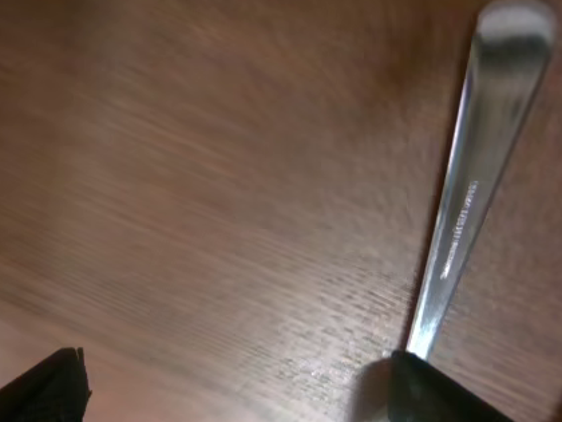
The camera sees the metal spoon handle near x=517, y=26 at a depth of 11.1cm.
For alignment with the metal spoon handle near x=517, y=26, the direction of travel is right.
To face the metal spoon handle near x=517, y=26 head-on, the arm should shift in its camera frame up.
